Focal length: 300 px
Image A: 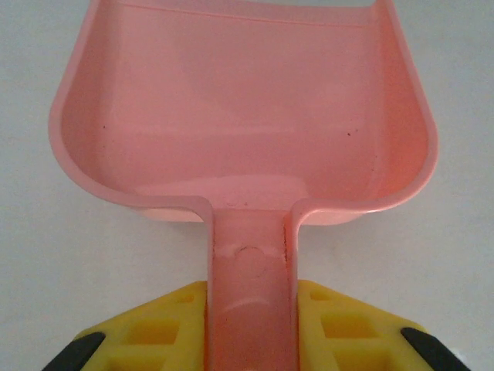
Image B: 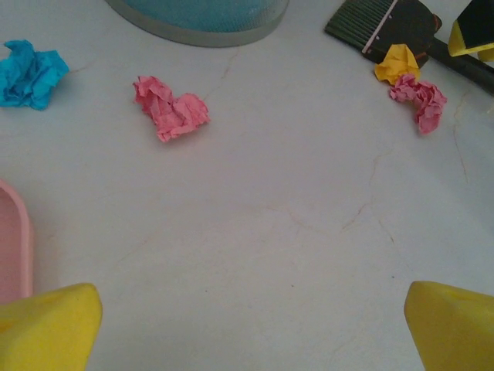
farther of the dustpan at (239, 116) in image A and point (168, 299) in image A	the dustpan at (239, 116) in image A
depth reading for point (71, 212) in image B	0.201 m
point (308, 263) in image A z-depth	0.167 m
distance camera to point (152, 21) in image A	0.147 m
